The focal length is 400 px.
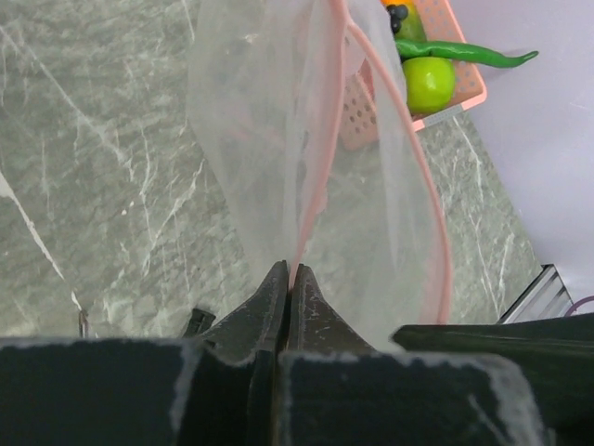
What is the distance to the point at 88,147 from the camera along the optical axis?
0.370m

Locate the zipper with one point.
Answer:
[321,167]

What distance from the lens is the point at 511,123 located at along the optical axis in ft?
1.979

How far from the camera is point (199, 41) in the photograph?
1.418ft

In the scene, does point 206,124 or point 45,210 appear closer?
point 45,210

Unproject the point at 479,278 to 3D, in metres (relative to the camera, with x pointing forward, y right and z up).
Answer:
(0.575, 0.268, -0.081)

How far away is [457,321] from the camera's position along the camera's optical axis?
538mm

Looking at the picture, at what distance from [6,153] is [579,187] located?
693 mm

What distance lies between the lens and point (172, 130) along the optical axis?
0.408m

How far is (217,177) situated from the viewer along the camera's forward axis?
420 millimetres

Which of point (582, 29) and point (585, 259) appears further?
point (585, 259)

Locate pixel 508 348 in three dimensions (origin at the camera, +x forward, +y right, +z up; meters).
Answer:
(0.140, 0.076, -0.045)

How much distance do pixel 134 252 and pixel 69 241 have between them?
5.3 centimetres

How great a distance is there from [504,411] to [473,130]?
67.8 cm

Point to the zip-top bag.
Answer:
[273, 139]

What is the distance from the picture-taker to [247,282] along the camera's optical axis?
0.415 meters

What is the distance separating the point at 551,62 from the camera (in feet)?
1.722

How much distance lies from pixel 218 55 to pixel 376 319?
34.1 cm

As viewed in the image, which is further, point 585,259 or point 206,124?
point 585,259
